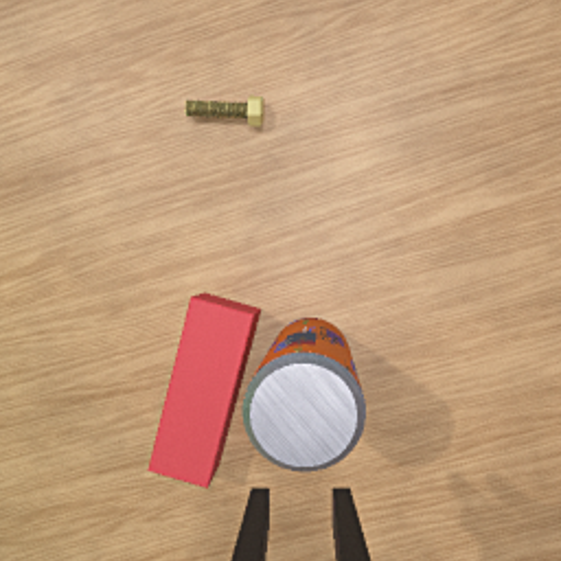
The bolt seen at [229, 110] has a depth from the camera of thirty-one centimetres.
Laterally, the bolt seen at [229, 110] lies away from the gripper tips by five centimetres left.
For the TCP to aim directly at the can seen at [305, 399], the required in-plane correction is zero centimetres right and one centimetre up.
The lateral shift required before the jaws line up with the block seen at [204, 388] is six centimetres left.
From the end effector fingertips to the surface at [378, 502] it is twenty-two centimetres.
